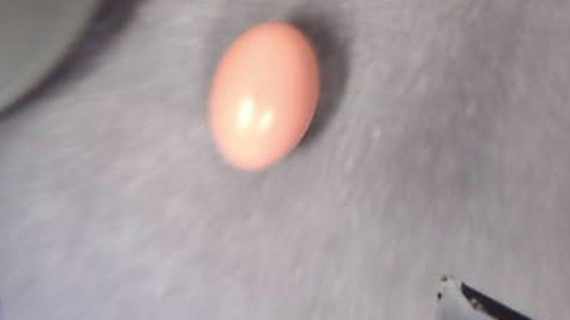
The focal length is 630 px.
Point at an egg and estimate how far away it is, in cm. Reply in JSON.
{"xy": [263, 98], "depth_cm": 24.7}
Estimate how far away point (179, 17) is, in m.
0.297
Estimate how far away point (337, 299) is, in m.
0.263
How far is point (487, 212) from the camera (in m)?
0.248
